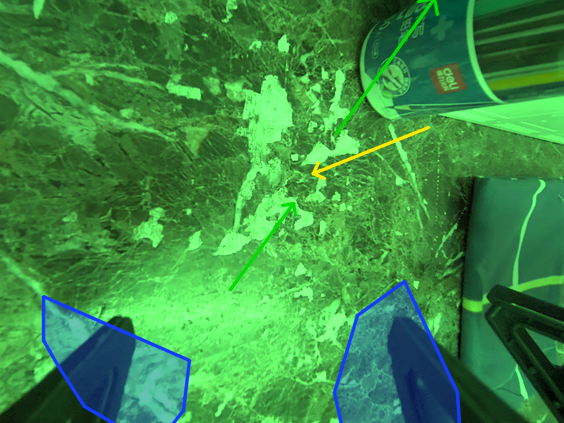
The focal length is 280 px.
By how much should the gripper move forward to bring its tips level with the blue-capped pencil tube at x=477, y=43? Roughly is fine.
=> roughly 0.08 metres
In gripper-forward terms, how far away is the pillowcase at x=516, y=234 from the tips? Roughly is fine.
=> roughly 0.15 metres
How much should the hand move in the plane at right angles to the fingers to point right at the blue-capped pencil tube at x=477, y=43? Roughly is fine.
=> right by 0.10 metres, up by 0.08 metres
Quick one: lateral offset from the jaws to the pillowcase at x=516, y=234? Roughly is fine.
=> right by 0.24 metres
